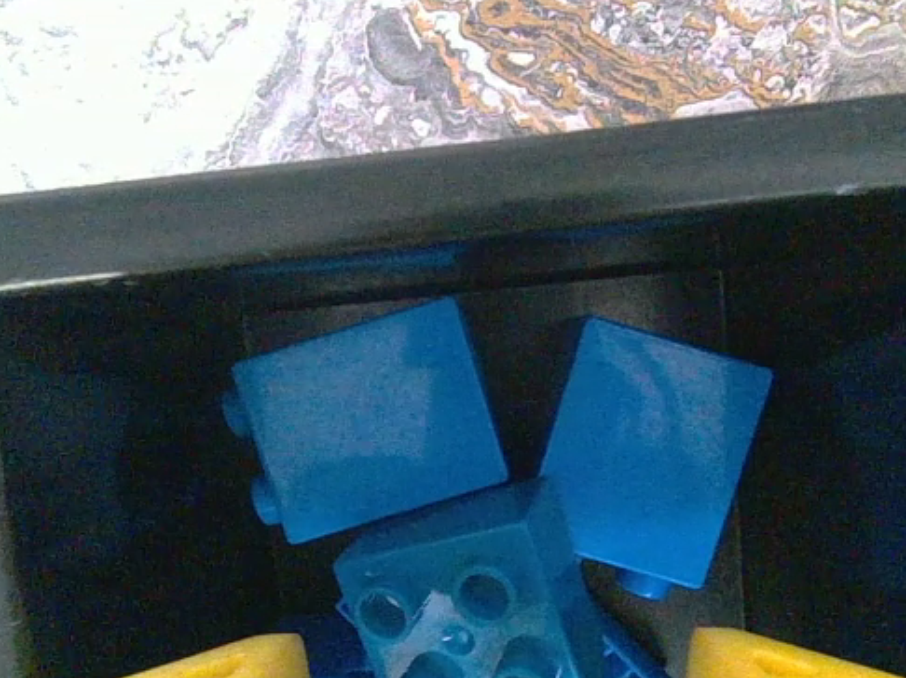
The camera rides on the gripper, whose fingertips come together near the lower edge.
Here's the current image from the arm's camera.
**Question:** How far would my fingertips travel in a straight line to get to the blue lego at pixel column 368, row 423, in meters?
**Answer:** 0.045m

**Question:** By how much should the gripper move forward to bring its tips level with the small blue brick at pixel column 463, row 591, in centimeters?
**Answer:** 1.4cm

